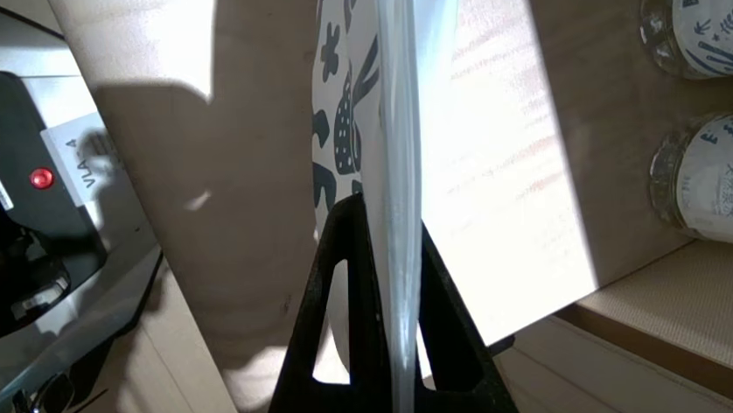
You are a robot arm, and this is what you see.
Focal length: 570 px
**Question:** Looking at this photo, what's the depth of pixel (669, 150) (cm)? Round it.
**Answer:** 32 cm

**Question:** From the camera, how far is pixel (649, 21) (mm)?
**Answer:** 305 mm

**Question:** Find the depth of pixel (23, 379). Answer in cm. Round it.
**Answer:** 68 cm

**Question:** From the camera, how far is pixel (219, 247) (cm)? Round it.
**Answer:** 25 cm

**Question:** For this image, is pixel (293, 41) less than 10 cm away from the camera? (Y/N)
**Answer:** N

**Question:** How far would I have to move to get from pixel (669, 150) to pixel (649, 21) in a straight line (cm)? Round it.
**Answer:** 7 cm

